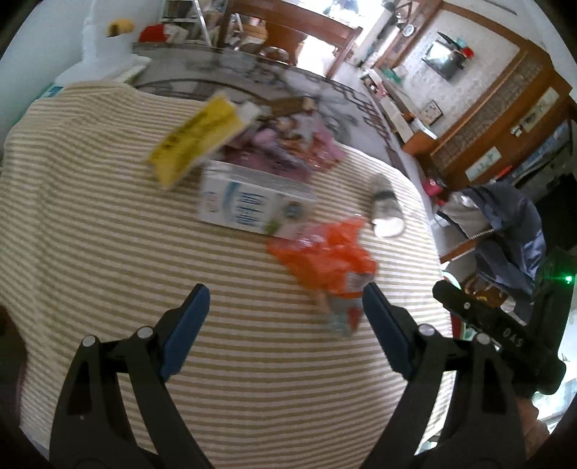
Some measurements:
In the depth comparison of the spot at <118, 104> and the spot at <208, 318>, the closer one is the spot at <208, 318>.
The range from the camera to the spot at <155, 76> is 12.3 inches.
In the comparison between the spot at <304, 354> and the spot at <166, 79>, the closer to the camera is the spot at <304, 354>.
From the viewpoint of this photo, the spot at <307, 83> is 19.3 inches away.
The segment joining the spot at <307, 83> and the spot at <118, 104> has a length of 17.6 inches.
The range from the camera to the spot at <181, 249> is 7.9 inches.
